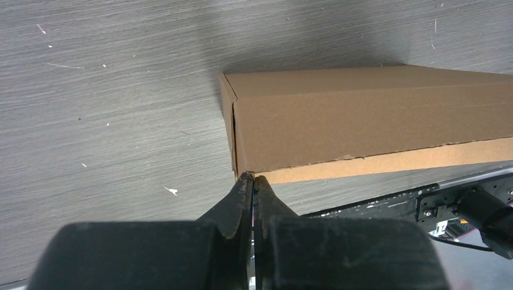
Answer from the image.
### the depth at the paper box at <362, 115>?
The depth is 17.9 centimetres.

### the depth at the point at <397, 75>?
The depth is 26.9 centimetres.

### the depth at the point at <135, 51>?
The depth is 30.4 centimetres.

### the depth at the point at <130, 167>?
The depth is 36.1 centimetres.

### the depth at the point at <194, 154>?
The depth is 36.8 centimetres.

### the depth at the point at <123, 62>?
The depth is 30.6 centimetres.

